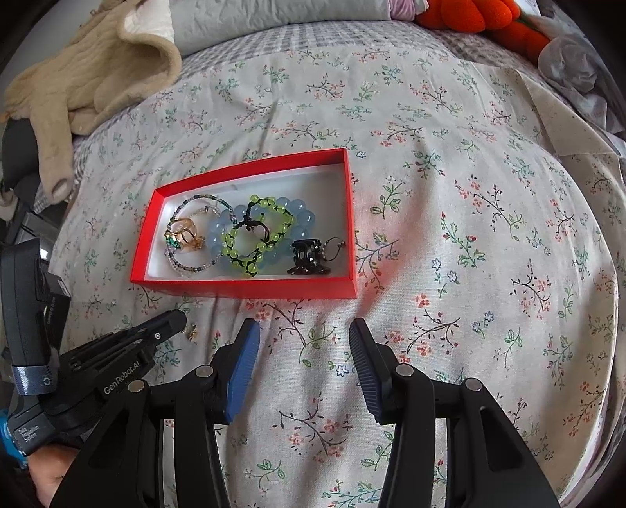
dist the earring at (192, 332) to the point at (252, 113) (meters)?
0.305 m

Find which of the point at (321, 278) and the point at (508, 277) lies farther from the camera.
the point at (508, 277)

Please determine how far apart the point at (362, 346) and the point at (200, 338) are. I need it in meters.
0.156 m

